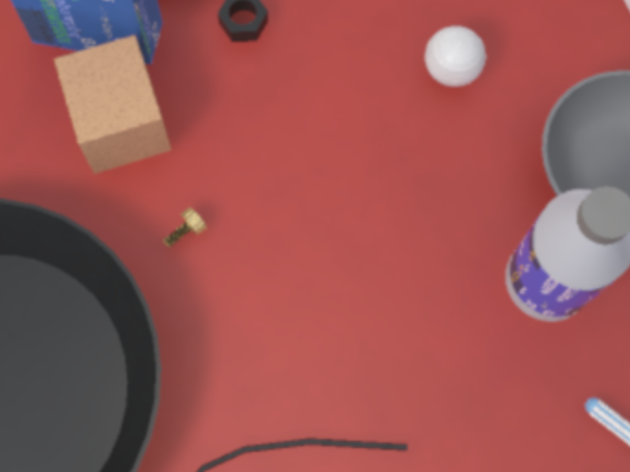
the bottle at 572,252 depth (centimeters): 61.7
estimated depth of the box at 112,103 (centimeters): 70.4
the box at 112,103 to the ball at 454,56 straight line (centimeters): 23.7
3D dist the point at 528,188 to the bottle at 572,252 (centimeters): 14.5
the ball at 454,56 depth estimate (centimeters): 73.9
